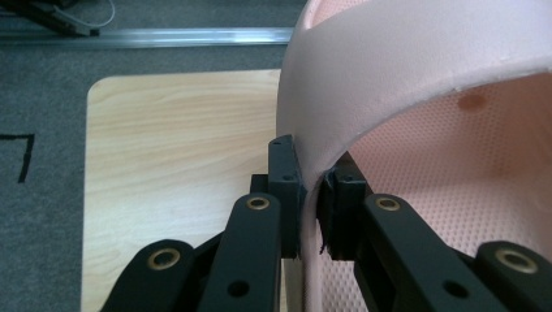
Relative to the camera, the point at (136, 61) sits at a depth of 107.6 cm.
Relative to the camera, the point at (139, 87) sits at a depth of 32.1 cm.
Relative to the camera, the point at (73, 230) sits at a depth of 82.2 cm.
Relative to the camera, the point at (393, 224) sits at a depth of 6.6 cm.
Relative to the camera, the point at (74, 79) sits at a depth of 100.1 cm.
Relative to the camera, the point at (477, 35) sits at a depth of 7.0 cm.
